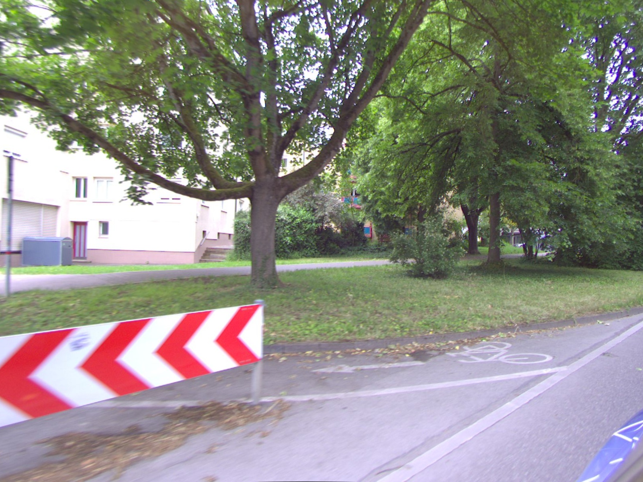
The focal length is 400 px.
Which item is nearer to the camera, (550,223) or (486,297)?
(486,297)

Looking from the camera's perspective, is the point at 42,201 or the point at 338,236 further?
the point at 338,236

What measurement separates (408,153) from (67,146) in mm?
10988

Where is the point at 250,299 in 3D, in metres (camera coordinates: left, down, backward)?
(1.38, 1.10, -7.73)

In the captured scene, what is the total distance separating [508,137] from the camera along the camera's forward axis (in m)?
12.6

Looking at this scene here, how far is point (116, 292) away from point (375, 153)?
10379 millimetres

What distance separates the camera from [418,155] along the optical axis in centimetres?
1628

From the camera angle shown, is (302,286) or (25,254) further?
(25,254)

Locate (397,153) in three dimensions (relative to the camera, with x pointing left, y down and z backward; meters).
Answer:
(-2.85, -3.19, -15.12)

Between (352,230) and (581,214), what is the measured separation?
18204mm

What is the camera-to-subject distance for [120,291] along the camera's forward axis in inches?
339

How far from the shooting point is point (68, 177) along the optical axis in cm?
2209

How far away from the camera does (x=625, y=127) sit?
62.8ft

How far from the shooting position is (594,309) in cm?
797

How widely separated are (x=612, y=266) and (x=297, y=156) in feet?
45.8

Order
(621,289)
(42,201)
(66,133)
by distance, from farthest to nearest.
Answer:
(42,201), (66,133), (621,289)

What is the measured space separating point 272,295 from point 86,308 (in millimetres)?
3355

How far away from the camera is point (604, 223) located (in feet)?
41.3

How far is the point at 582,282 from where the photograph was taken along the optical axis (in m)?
11.2

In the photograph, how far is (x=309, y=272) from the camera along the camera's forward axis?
41.1 feet

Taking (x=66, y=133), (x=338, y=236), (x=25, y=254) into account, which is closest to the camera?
(x=66, y=133)

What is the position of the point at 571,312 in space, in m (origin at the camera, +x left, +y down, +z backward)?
(-4.62, 1.27, -7.58)

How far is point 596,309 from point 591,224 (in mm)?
4918
